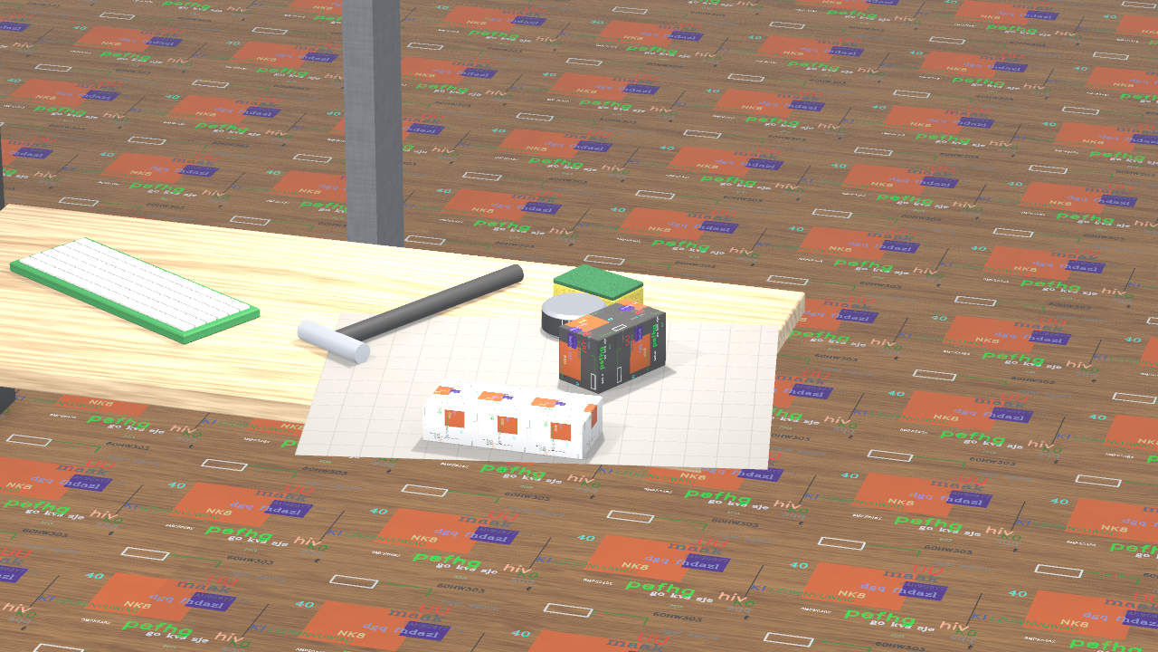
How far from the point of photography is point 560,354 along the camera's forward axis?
5.358 meters

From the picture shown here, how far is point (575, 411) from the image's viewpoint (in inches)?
203.52

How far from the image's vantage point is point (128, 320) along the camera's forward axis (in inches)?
218.31

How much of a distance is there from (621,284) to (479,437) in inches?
18.46

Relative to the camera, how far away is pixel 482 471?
7.160 meters

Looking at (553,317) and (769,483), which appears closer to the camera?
(553,317)

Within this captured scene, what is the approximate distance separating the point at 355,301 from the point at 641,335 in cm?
45.0

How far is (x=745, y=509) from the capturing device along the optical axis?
276.47 inches

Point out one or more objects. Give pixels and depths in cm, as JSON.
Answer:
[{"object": "hammer", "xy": [403, 315], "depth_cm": 551.6}]

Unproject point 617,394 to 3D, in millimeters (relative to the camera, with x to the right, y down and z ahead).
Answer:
(48, 85, 5331)

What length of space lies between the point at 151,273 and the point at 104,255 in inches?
3.56

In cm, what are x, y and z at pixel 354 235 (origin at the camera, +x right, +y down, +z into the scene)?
(-40.2, -16.1, 763.3)

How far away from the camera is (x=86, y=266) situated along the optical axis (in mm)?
5678

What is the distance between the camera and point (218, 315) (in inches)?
217.43

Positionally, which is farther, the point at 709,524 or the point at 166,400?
the point at 709,524

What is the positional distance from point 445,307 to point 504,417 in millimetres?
439

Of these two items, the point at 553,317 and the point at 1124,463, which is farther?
the point at 1124,463

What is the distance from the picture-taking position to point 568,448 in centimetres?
515.0
